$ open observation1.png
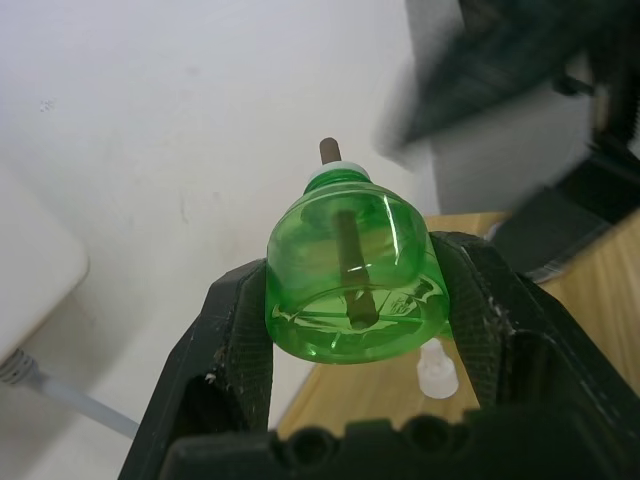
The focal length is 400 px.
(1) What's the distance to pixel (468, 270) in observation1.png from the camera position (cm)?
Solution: 7.7
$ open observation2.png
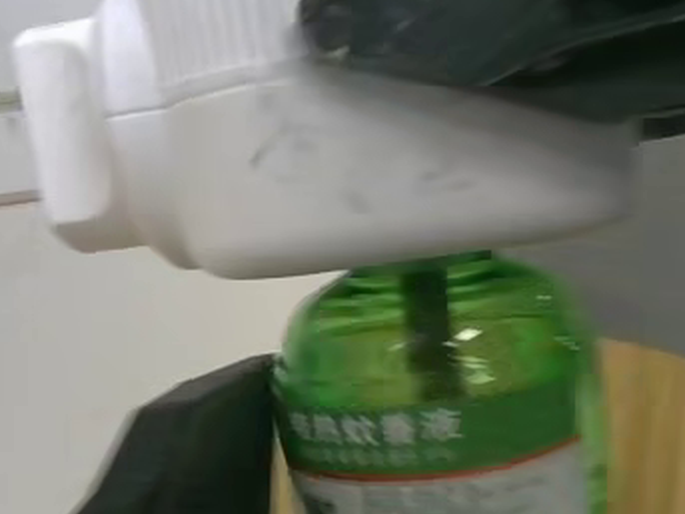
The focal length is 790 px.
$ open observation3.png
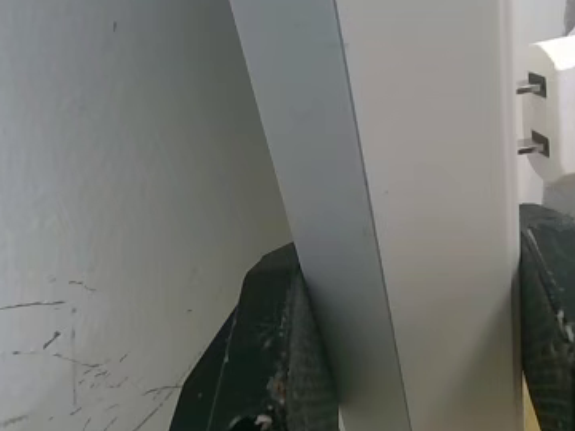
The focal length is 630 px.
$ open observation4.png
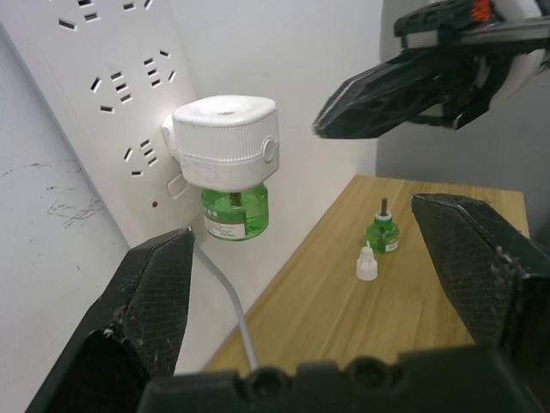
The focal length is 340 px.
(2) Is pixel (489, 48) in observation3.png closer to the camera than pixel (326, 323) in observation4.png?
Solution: yes
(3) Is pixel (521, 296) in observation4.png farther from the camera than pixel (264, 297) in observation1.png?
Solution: no
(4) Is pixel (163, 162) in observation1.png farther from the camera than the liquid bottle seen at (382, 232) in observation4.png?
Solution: no
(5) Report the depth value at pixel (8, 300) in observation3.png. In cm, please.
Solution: 9.7
